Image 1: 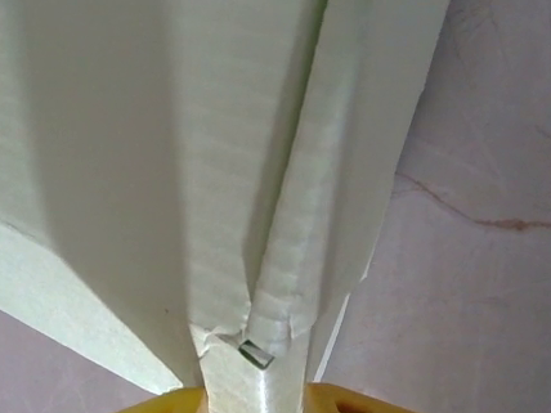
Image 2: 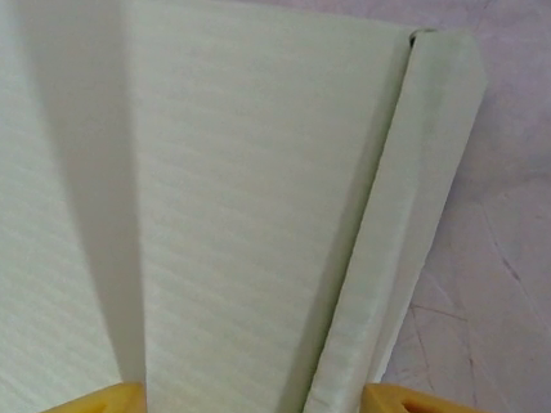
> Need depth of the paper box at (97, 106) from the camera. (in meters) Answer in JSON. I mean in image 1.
{"answer_m": 0.084}
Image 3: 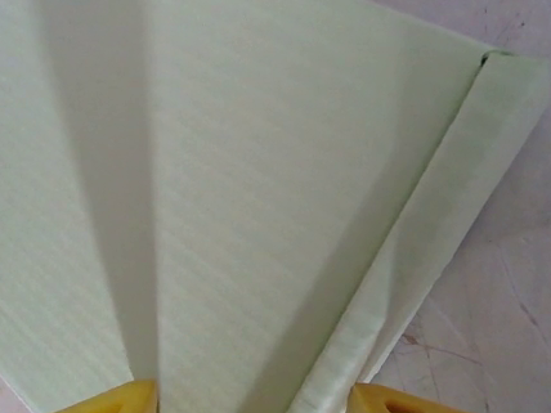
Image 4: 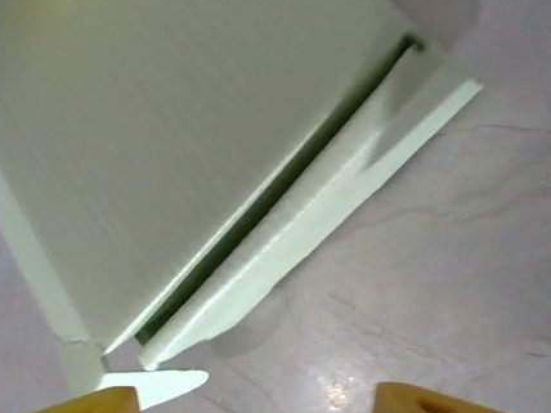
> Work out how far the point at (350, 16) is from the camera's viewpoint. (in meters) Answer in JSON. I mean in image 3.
{"answer_m": 0.073}
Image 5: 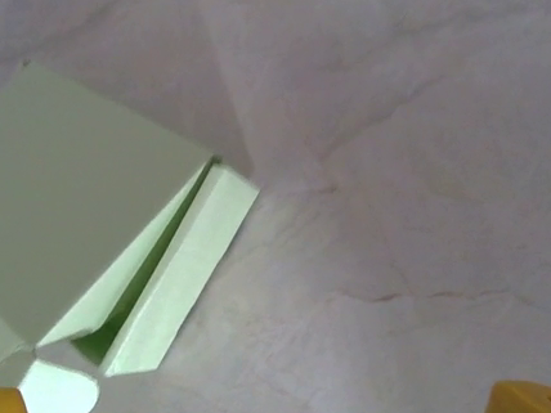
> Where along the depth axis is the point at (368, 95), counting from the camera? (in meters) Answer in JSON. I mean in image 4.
{"answer_m": 0.104}
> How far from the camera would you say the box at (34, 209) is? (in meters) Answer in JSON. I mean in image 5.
{"answer_m": 0.212}
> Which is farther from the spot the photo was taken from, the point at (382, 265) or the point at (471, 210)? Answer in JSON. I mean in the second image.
{"answer": "point at (471, 210)"}
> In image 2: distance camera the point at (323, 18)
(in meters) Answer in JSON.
{"answer_m": 0.072}
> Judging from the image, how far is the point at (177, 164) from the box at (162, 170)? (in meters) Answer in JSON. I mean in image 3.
{"answer_m": 0.003}
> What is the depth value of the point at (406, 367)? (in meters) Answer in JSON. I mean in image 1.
{"answer_m": 0.101}
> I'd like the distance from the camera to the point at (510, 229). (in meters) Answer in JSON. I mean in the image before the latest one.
{"answer_m": 0.121}
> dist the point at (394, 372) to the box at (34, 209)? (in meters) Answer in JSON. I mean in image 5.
{"answer_m": 0.166}
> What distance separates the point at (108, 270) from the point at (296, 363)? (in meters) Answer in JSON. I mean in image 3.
{"answer_m": 0.038}
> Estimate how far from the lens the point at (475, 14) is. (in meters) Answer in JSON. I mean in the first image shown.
{"answer_m": 0.090}
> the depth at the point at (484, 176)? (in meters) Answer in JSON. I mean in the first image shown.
{"answer_m": 0.092}
